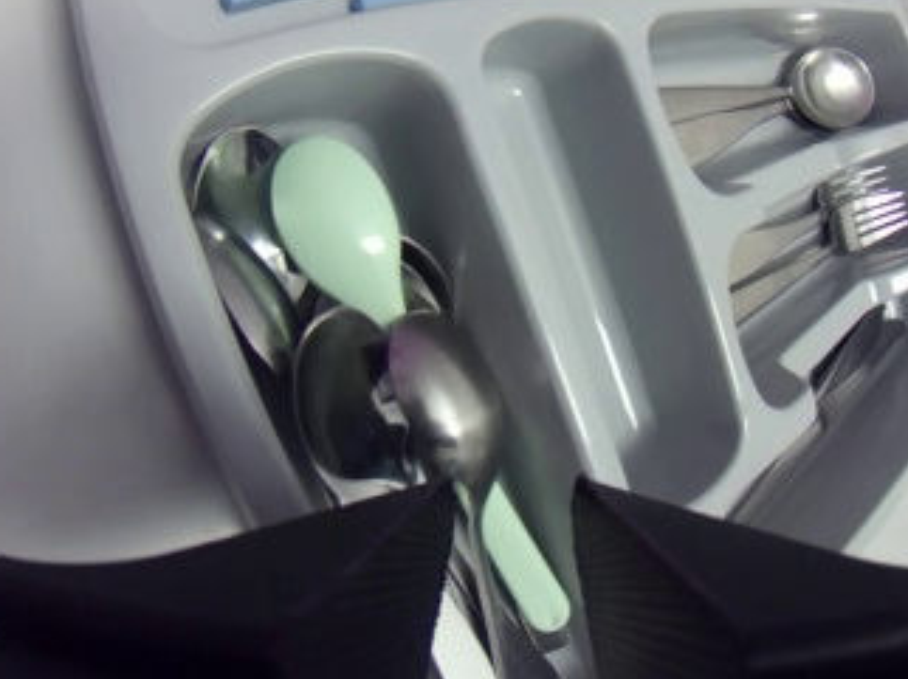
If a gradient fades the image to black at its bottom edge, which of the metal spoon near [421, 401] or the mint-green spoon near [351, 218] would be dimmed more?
The metal spoon.
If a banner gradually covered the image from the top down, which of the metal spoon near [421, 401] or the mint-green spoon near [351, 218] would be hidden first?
The mint-green spoon.
